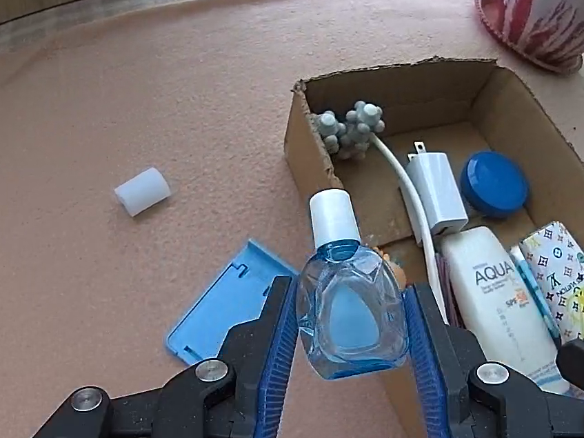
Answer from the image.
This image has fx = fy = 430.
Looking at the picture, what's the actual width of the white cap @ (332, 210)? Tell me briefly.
Side to side, the width of the white cap @ (332, 210) is about 13mm.
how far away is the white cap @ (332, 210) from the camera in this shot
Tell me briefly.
In camera coordinates, the white cap @ (332, 210) has a depth of 124mm.
